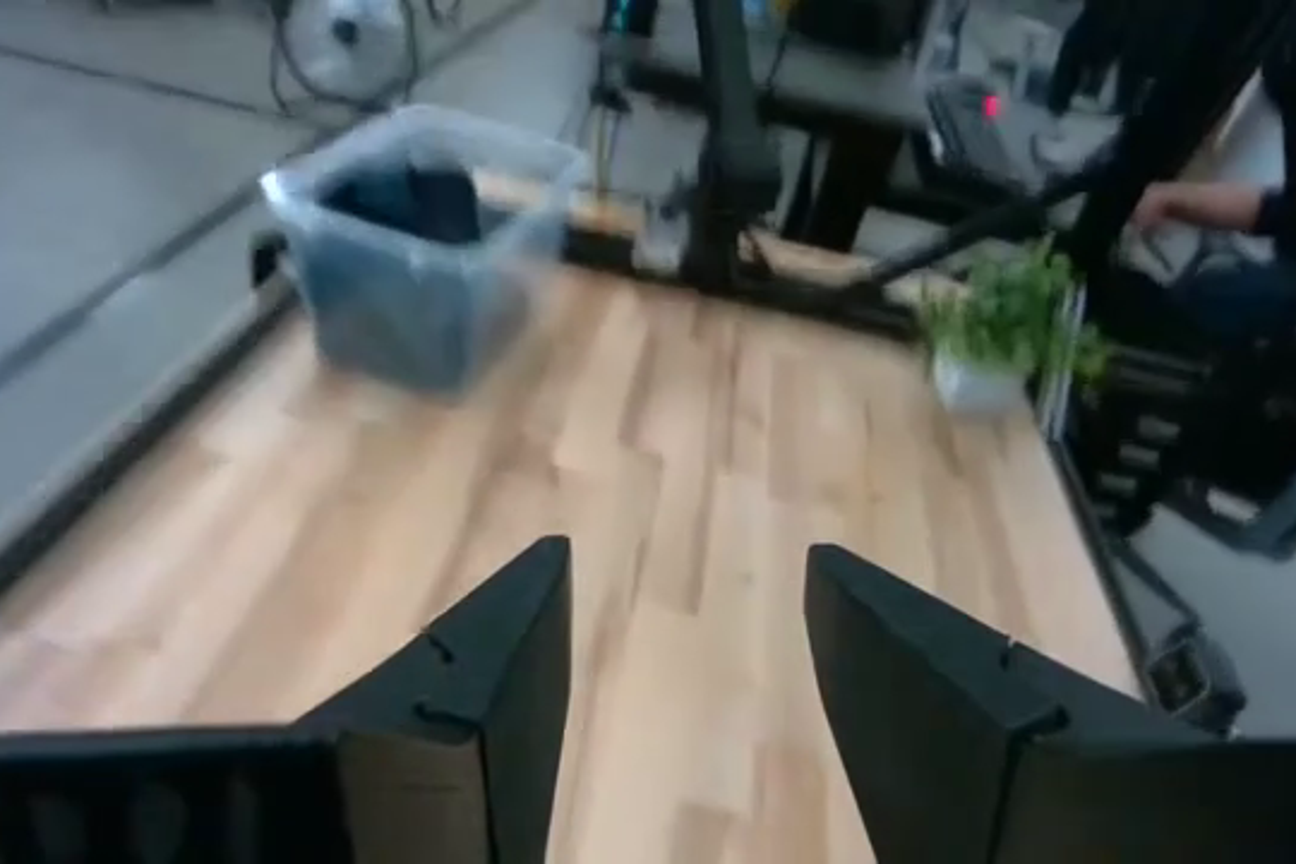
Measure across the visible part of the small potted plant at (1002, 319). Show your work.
Actual span ≈ 11.2 cm
Endpoints: (982, 263), (1025, 380)
Span in the image = √((1025 − 982)² + (380 − 263)²) = 125 px
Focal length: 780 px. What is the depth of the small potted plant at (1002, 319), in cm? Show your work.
Depth = focal length × actual span ÷ span in the image = 780 × 11.2 ÷ 125 = 69.9 cm
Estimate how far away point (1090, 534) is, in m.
0.618
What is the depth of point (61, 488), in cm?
50.5
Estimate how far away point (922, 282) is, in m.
0.784
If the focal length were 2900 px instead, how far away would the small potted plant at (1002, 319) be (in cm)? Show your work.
Depth = focal length × actual span ÷ span in the image = 2900 × 11.2 ÷ 125 = 259.8 cm
